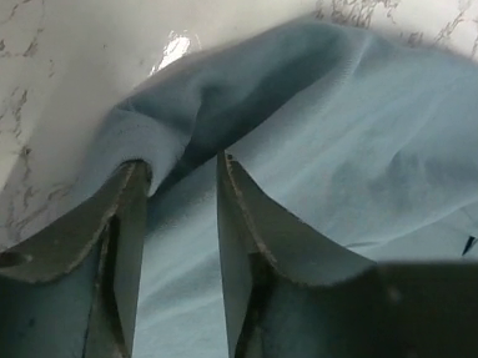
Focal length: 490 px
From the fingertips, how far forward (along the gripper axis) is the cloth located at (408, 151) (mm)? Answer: 74 mm.
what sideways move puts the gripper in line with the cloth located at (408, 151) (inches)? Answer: 5.0 in to the right.
